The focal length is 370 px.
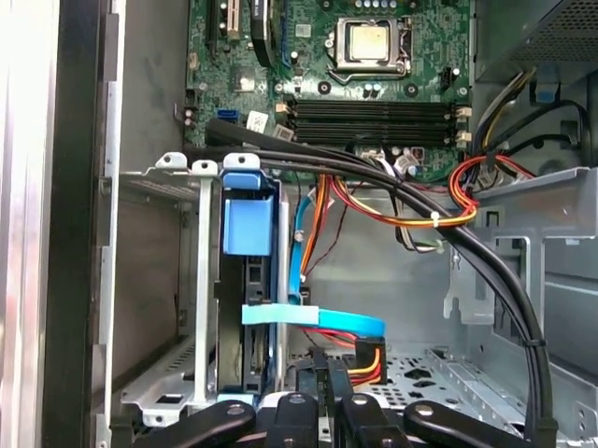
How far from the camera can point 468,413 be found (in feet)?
0.707

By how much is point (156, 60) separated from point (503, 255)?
315mm

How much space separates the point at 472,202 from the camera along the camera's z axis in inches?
10.38

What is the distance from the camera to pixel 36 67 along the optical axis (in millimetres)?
157

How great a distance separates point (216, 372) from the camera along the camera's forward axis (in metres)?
0.178

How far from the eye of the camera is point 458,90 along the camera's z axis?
0.315 metres

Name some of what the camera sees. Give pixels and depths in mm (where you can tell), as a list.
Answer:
- blue flat cable (313,320)
- motherboard (374,64): 313 mm

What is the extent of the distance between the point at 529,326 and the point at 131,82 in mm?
266

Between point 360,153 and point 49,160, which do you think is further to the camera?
point 360,153

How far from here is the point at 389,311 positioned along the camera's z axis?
1.071ft

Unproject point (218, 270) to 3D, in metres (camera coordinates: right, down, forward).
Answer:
(-0.040, 0.020, 0.183)

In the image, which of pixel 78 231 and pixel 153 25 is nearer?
pixel 78 231

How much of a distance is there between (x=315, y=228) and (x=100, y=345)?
0.146m

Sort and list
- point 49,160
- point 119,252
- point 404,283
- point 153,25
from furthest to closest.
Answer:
point 404,283, point 153,25, point 119,252, point 49,160

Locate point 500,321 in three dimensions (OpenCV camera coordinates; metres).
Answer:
(0.149, 0.069, 0.271)

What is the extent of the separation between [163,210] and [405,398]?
0.220 meters

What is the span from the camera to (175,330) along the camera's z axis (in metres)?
0.306

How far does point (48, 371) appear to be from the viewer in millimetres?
158
